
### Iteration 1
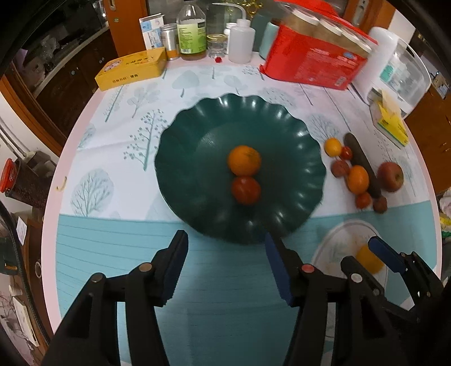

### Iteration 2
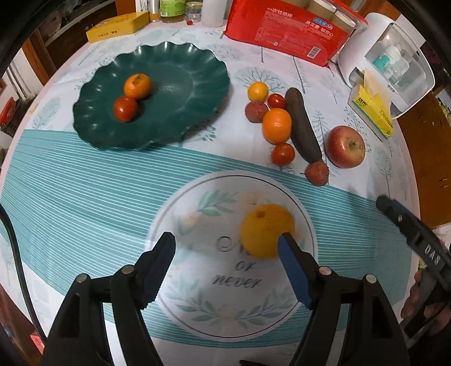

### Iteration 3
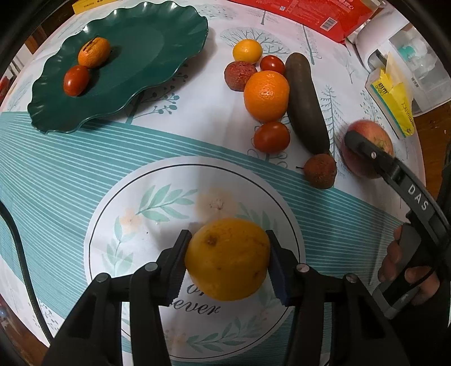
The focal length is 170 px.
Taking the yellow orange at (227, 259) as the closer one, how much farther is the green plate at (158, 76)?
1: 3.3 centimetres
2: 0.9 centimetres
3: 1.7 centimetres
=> 1
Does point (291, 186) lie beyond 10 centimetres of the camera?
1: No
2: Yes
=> 2
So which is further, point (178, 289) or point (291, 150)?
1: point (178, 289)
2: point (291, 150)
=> 2
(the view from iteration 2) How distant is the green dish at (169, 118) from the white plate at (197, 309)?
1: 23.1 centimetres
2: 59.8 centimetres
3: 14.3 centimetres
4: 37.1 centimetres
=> 1
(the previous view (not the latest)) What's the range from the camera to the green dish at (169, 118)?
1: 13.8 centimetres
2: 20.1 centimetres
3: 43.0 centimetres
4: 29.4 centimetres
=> 2
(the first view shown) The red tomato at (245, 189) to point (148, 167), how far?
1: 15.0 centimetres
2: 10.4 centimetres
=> 1
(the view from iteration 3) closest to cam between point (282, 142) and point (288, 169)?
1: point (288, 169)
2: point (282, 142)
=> 2
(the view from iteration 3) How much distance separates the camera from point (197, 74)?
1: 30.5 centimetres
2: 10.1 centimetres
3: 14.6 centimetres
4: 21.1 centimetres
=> 3
